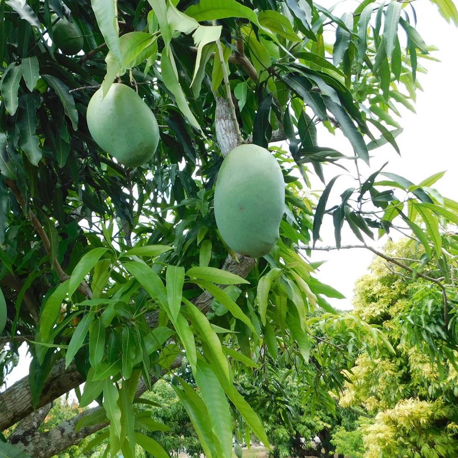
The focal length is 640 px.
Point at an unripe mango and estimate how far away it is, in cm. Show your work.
Pixel: (249, 200)
Edge pixels: (249, 143), (252, 256)
Apparent size = sqrt((252 - 249)^2 + (256 - 143)^2) = 113 px
Physical size ≈ 15.6 cm
Depth = focal length * physical size / apparent size = 640 * 15.6 / 113 = 88.4 cm
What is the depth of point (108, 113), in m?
0.948
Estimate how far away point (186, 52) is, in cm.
107.3
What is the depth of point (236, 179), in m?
0.877
